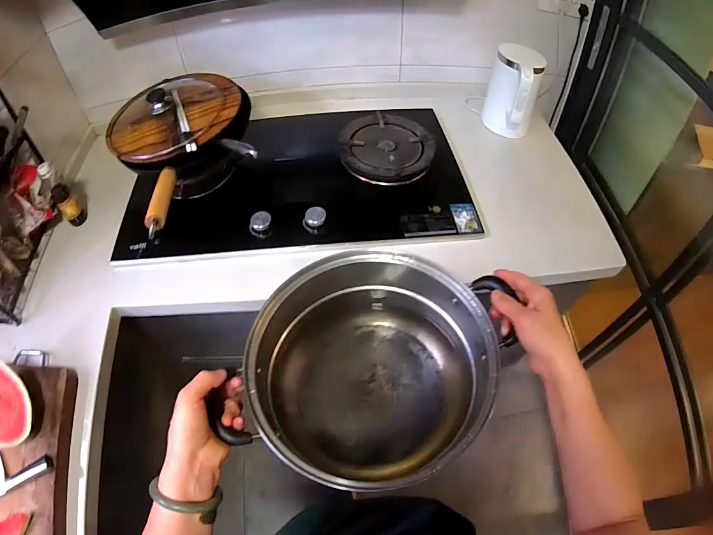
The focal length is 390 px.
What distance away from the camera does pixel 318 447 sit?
1.508ft

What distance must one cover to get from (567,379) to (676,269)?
816 mm

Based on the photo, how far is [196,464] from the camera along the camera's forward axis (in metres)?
0.308

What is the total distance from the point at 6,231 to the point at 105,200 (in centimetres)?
27.6

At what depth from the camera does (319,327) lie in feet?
1.694

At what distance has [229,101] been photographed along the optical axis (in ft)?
2.418

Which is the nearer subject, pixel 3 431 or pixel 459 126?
pixel 3 431

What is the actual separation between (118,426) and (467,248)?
1.012 m

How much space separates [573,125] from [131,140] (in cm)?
128.9

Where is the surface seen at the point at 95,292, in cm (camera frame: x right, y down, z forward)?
(-53.5, 5.5, 68.3)

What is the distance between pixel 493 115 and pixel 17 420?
4.107 feet

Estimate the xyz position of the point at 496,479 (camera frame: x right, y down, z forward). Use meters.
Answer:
(0.513, 0.735, 1.179)

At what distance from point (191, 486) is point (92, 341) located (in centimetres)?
48.7

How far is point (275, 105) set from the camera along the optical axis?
1.043 meters

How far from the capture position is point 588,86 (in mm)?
978

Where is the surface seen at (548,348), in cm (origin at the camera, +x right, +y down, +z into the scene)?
(18.9, 7.8, 34.6)

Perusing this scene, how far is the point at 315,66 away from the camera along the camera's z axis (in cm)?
98.2

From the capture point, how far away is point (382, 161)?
2.763ft

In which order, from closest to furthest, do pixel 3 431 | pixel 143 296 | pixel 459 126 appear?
1. pixel 3 431
2. pixel 143 296
3. pixel 459 126

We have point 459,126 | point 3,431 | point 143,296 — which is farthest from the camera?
point 459,126

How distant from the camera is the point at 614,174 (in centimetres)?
106.3

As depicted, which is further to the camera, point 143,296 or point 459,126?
point 459,126
